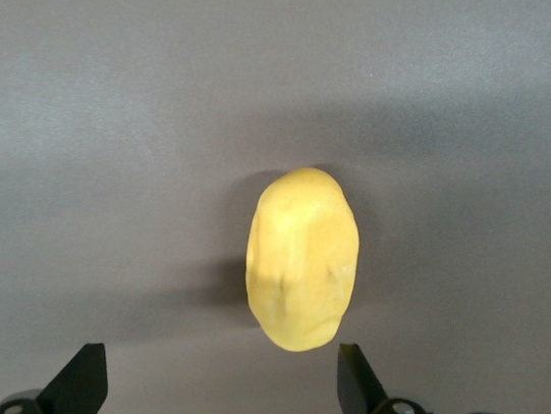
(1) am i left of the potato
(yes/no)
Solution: Yes
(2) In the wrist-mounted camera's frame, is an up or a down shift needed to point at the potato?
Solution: up
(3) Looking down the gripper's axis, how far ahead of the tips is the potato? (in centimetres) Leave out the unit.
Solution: 1.4
